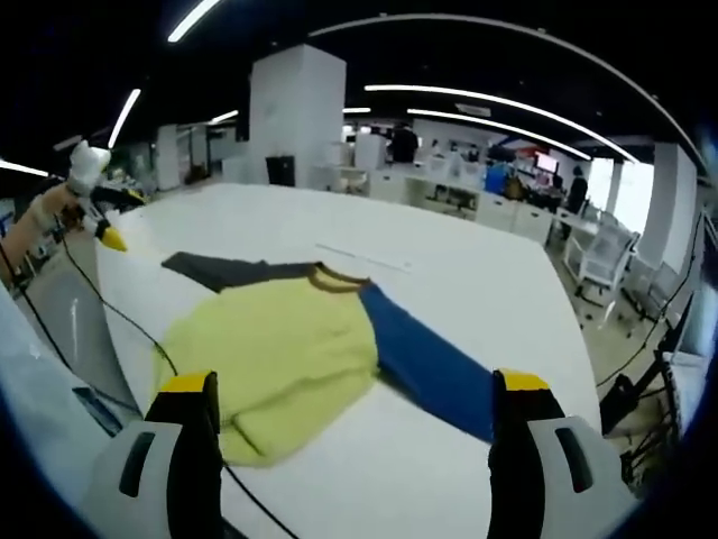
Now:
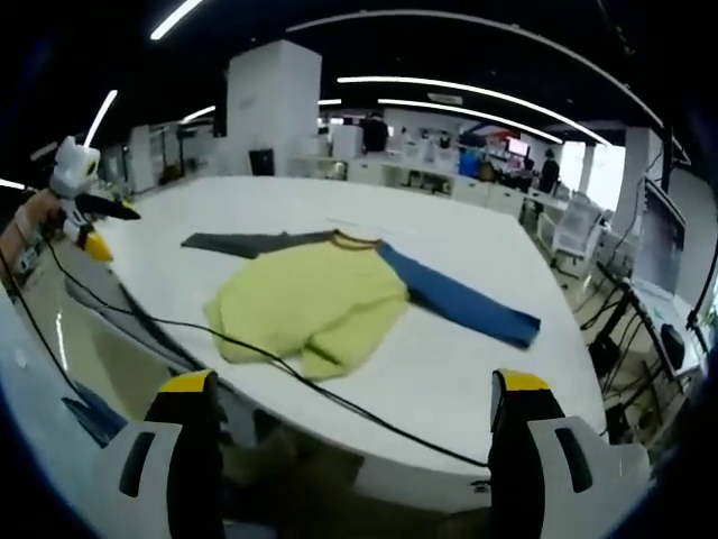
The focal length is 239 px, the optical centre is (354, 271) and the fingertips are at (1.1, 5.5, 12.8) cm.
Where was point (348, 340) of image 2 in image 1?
[279, 427]
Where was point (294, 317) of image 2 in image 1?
[229, 382]
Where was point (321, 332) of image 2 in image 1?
[250, 411]
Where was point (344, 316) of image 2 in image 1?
[285, 392]
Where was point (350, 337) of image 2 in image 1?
[283, 423]
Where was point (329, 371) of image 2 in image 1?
[249, 459]
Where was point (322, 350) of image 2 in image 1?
[245, 434]
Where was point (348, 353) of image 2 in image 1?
[272, 445]
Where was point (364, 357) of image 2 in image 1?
[291, 452]
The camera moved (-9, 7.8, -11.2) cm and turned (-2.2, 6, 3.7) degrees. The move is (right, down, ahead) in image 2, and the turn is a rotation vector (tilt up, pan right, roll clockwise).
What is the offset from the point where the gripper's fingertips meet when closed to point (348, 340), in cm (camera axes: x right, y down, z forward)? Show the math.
In image 1: (279, 427)
Lens distortion: too large to triangulate
Estimated depth ≈ 33.0 cm
Right of the camera ≈ -0.9 cm
Down from the camera ≈ 10.0 cm
From the fingertips = (right, down, depth) - fingertips = (-0.9, 10.0, 33.0) - (1.1, 5.5, 12.8) = (-2.0, 4.5, 20.2) cm
Between the fingers? no
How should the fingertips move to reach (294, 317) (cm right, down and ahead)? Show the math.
In image 1: (229, 382)
Lens distortion: too large to triangulate
Estimated depth ≈ 35.8 cm
Right of the camera ≈ -9.3 cm
Down from the camera ≈ 7.2 cm
From the fingertips = (right, down, depth) - fingertips = (-9.3, 7.2, 35.8) - (1.1, 5.5, 12.8) = (-10.4, 1.7, 23.0) cm
Between the fingers? no
